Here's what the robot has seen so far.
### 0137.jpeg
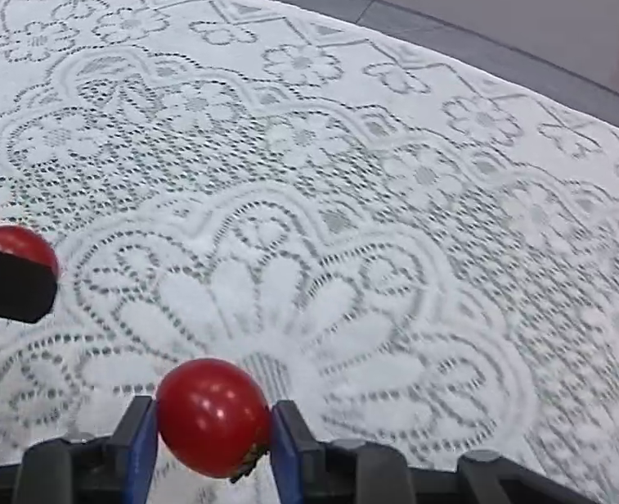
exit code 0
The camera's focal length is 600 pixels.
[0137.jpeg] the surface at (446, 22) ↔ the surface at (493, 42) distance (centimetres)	13.0
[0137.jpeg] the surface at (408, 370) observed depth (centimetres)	27.7
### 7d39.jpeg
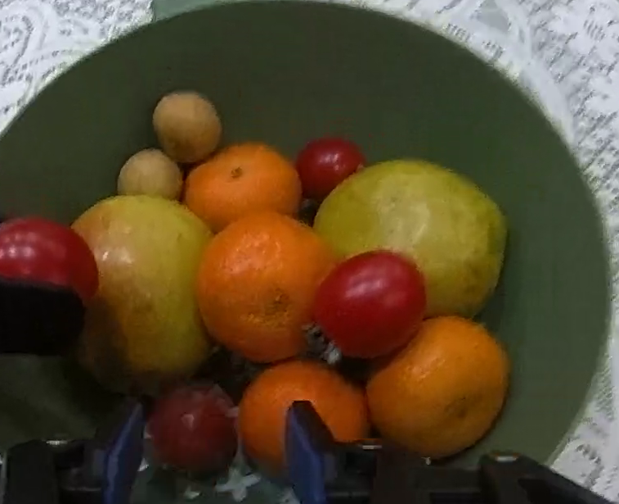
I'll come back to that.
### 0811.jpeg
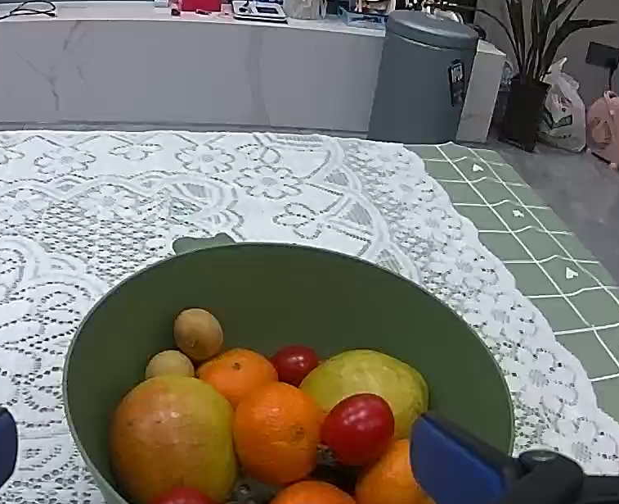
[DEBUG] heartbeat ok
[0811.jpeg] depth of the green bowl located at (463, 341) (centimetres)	30.2
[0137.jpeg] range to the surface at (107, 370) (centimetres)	25.1
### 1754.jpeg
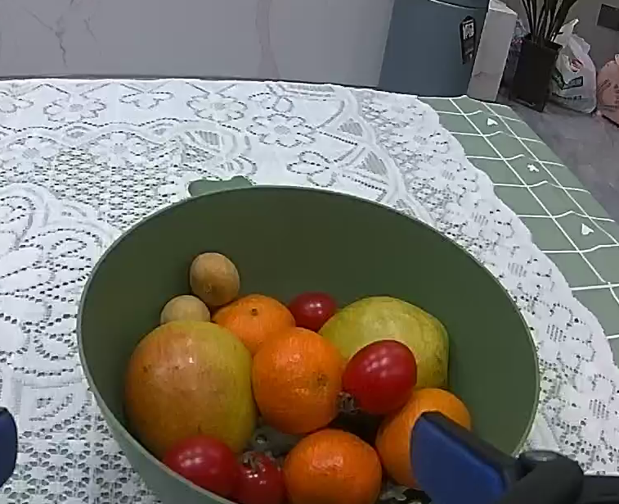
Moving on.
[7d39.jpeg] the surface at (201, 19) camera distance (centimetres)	21.6
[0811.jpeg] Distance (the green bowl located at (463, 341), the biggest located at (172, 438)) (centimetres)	15.0
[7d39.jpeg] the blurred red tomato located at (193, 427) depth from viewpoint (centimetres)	18.4
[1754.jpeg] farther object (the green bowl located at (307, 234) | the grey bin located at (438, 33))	grey bin
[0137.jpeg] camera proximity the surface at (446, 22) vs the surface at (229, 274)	surface at (229, 274)
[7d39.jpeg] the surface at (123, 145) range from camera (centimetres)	22.9
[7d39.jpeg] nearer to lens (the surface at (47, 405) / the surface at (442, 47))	surface at (47, 405)
